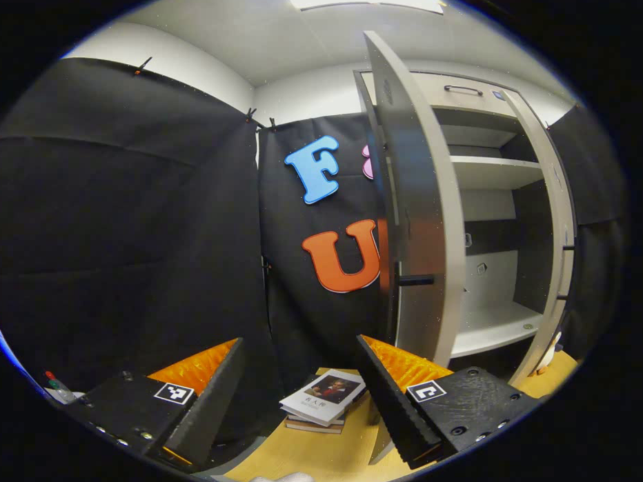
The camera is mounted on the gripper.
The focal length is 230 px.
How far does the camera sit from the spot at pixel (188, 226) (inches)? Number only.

24.4

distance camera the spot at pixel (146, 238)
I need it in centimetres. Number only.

47.5

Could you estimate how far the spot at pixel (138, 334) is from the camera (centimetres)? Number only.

41.1

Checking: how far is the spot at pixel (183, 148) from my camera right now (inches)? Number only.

22.4

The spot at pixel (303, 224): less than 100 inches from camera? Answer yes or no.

Yes.

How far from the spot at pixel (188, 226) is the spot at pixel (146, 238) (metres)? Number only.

0.161

